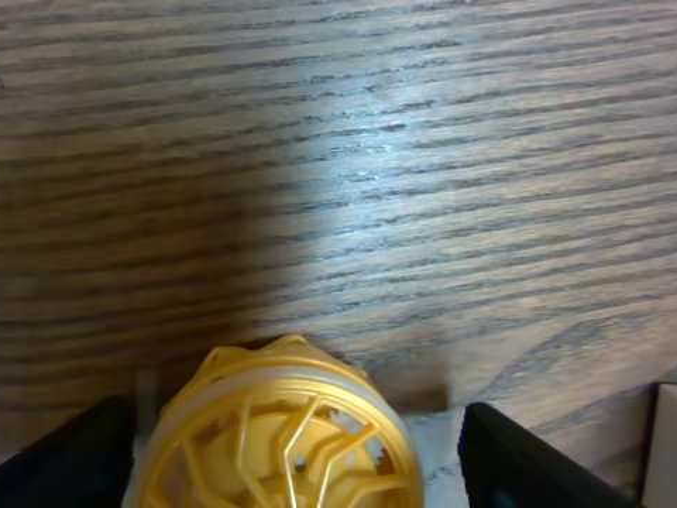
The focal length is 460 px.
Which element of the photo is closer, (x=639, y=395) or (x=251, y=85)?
(x=251, y=85)

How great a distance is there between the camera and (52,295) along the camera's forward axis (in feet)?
0.291

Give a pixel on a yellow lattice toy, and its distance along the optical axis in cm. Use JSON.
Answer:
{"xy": [285, 432], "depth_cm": 7.5}

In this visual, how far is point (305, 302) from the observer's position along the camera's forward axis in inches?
3.87

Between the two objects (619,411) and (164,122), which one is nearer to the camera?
(164,122)

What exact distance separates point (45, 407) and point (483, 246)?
0.100 m

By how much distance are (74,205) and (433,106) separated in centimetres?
7.6

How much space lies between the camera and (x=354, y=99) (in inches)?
3.71

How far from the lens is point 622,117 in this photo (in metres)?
0.105

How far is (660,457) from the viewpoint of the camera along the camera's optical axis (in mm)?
113

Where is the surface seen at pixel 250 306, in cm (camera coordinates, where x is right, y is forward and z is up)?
(-1.9, 9.6, -1.1)

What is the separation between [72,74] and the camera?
84mm

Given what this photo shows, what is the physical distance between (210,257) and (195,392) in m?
0.029

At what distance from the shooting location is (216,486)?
0.074 metres

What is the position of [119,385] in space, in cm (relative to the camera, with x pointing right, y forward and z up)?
(-4.7, 9.4, -2.8)

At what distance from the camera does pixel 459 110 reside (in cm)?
9.8

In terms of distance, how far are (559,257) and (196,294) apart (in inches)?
3.18
